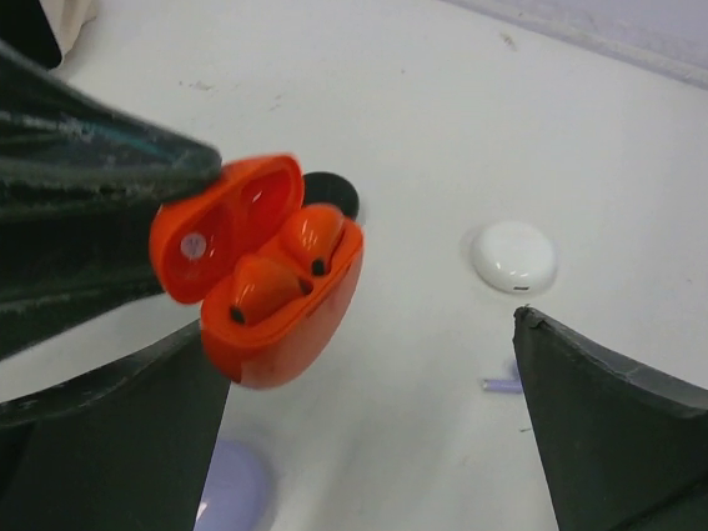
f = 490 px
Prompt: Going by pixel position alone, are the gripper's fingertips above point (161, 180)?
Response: No

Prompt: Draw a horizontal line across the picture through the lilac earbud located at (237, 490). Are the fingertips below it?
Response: No

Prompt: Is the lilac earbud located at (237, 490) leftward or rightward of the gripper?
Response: Left

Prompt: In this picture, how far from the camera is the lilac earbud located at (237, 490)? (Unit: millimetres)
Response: Roughly 199 mm

